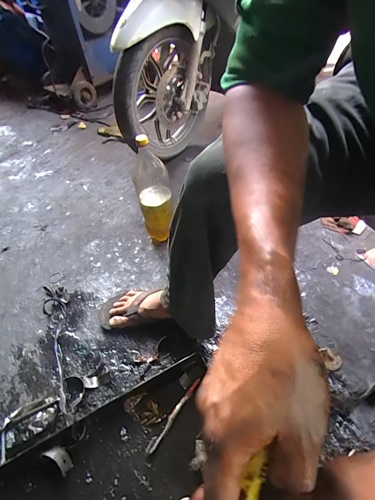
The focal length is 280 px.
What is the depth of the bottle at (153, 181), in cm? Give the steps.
Opposite edges: (137, 135), (166, 240)
Actual size parallel to the image plane: about 32.0 cm
Size in pixels = sqrt((166 - 137)^2 + (240 - 135)^2) = 109 px
Depth = focal length * actual size / size in pixels = 280 * 32.0 / 109 = 82.2 cm
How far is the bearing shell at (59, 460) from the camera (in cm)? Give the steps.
Opposite edges: (42, 452), (66, 475)
Actual size parallel to the image plane: about 6.4 cm
Size in pixels = sqrt((66 - 42)^2 + (475 - 452)^2) = 33 px
Depth = focal length * actual size / size in pixels = 280 * 6.4 / 33 = 54.3 cm
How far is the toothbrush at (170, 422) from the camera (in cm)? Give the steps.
Opposite edges: (198, 378), (147, 455)
Actual size parallel to the image plane: about 19.3 cm
Size in pixels = sqrt((198 - 147)^2 + (455 - 378)^2) = 92 px
Depth = focal length * actual size / size in pixels = 280 * 19.3 / 92 = 58.7 cm
